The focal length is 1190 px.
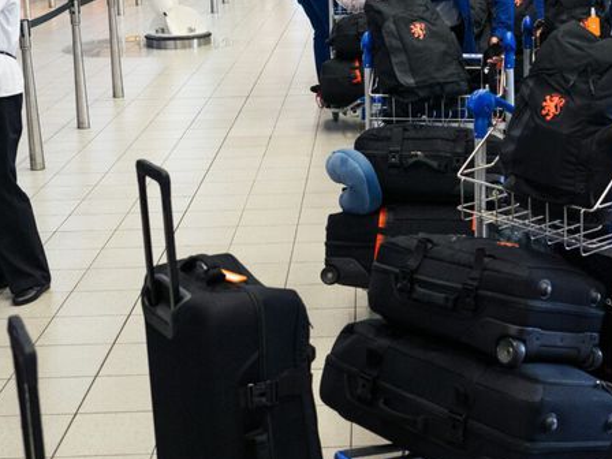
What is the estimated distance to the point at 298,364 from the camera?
115 inches

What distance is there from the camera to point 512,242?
349cm

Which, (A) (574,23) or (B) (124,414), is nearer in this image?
(A) (574,23)

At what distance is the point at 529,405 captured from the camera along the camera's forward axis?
295 cm

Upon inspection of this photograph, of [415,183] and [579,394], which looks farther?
[415,183]

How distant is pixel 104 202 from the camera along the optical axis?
6918 mm

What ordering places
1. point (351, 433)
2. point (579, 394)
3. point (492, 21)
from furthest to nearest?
point (492, 21)
point (351, 433)
point (579, 394)

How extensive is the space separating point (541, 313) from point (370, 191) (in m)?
1.86

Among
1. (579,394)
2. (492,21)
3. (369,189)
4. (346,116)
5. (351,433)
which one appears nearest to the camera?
(579,394)

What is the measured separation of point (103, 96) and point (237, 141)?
2371mm

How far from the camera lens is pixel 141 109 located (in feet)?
31.6

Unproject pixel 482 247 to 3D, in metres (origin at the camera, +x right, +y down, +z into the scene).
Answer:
(0.50, 0.05, 3.32)

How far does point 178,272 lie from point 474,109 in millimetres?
1271

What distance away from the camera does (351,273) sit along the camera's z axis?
4.80m

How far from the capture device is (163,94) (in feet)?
33.6

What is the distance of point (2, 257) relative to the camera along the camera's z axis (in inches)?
210

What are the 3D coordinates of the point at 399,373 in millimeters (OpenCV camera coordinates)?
(257, 388, 3265)

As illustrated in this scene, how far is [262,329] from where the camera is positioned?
2838 millimetres

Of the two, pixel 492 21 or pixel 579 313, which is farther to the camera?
pixel 492 21

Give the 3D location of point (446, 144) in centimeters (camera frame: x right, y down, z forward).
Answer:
(60, -37, 508)

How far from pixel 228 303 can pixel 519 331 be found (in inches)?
30.6

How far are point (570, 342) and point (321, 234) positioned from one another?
2981 mm

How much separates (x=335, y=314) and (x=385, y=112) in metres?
1.56
